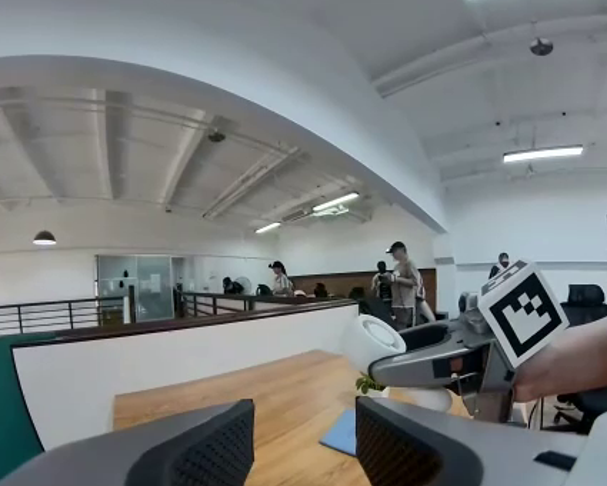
At what distance from the camera does the surface at [457, 163] appear (m)? A rough figure will do.
3.7 m
Tell me if the surface at [333, 140] is beyond 3.6 m from the camera. True or false?
false
For this image, determine the depth of the surface at [293, 92]. (in m) A rough figure will do.
1.5 m
How far off is the surface at [172, 196] from the surface at [130, 176] (m)? A rough figure will do.
1.1 m
I want to know how far the surface at [233, 160] is from the camera. (in m) A rough figure will do.
4.2 m
What is the true 3D distance from the surface at [457, 163] to the surface at [233, 160] (m)? A rough figure will do.
4.4 m
I need to know: is the surface at [172, 196] nearer the camera than the surface at [240, 433] is? True or false?
false
